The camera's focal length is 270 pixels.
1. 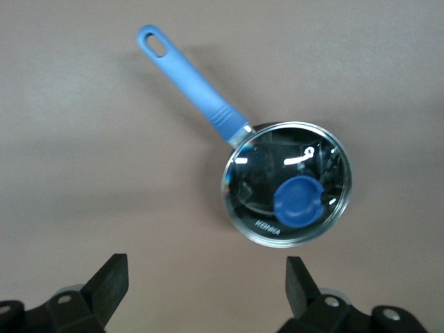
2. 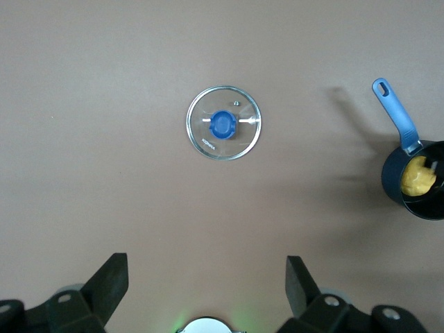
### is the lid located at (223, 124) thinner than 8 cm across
No.

